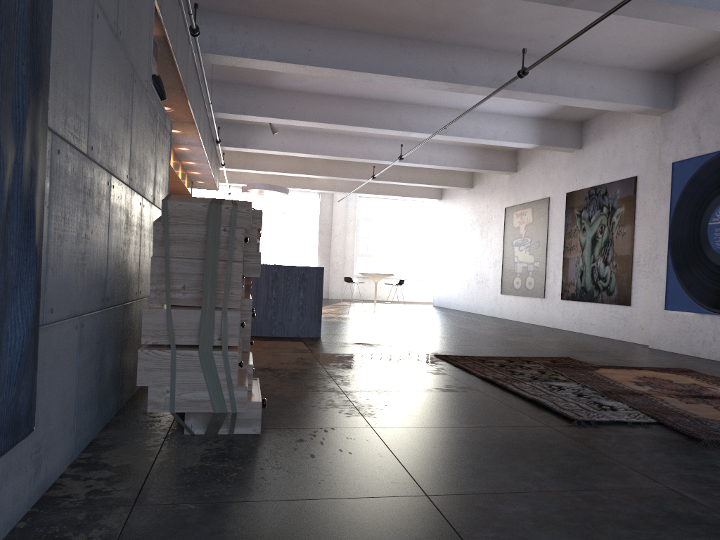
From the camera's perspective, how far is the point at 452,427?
367 centimetres

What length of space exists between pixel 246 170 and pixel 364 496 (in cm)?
1470

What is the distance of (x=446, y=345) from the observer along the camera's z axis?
823cm

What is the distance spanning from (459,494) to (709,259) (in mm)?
6943

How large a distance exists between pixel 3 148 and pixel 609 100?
8.49 meters

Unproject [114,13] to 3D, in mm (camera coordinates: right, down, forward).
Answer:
(-1362, -1356, 3120)

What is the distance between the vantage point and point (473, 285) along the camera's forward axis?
17.1m

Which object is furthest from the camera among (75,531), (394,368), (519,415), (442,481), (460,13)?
(460,13)

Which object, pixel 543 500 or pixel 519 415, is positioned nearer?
pixel 543 500

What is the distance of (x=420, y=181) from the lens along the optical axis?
1715 cm

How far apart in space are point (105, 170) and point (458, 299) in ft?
51.0

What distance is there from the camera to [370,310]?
1588 cm

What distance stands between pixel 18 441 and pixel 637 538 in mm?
2064

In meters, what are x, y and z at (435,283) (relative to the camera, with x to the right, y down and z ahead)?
(1.62, 0.00, 20.50)

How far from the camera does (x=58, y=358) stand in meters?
2.43

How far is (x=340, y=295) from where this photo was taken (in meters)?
22.2

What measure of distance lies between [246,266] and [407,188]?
54.6 feet

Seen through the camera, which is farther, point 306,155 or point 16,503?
point 306,155

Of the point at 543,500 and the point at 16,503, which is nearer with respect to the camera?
the point at 16,503

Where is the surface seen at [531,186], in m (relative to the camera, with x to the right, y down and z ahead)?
(3.22, -2.16, 13.87)

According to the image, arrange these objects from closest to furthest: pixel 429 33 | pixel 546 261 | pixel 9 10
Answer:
pixel 9 10, pixel 429 33, pixel 546 261

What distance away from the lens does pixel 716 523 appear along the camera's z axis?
2.34 m

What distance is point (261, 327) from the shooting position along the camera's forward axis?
8.30m
